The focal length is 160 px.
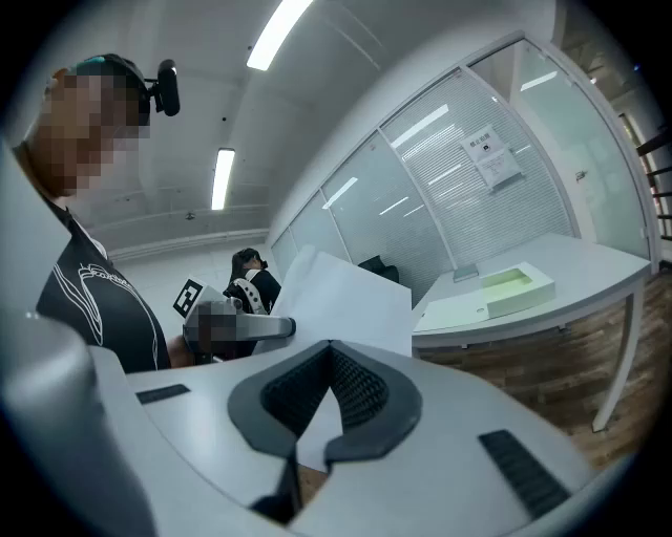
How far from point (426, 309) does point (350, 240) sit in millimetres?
1223

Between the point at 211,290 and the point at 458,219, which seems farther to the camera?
the point at 458,219

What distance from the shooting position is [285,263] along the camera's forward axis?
112.99 inches

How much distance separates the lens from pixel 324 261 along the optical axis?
0.753 feet

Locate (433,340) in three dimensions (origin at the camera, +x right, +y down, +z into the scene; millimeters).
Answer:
(377, 289, 526)

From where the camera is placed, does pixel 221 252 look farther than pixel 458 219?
Yes

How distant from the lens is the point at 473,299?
2.042ft

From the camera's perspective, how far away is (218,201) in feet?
6.40

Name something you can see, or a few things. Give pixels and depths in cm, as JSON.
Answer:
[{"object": "paper", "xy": [347, 305], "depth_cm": 19.6}]

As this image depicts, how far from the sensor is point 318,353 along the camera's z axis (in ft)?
0.30

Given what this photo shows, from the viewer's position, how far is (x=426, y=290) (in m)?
1.35

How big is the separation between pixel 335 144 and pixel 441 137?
1.18 metres

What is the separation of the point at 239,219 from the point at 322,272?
365.6cm

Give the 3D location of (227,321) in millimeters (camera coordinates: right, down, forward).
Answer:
(-138, 71, 174)

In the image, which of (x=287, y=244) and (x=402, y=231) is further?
(x=287, y=244)

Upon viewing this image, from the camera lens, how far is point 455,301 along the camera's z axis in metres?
0.70

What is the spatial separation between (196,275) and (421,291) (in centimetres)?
395.9

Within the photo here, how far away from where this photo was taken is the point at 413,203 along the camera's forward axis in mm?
1277
